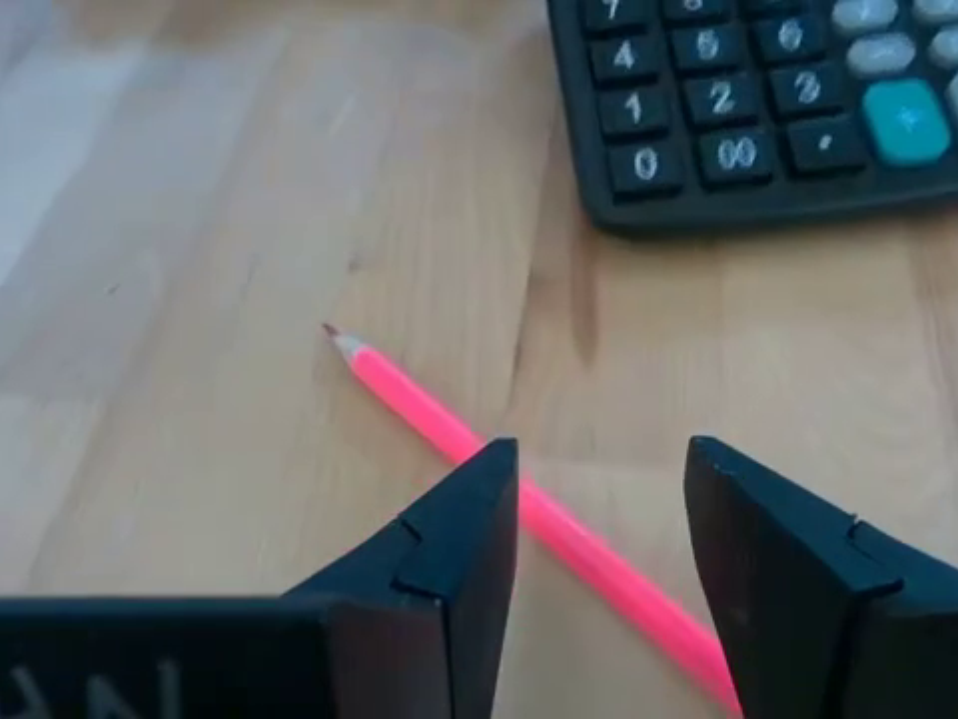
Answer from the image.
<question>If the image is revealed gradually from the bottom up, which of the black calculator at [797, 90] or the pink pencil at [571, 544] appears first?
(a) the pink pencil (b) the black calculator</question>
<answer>a</answer>
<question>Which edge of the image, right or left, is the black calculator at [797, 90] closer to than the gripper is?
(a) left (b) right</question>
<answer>b</answer>
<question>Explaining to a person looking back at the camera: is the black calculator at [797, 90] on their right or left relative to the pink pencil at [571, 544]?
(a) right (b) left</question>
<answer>b</answer>
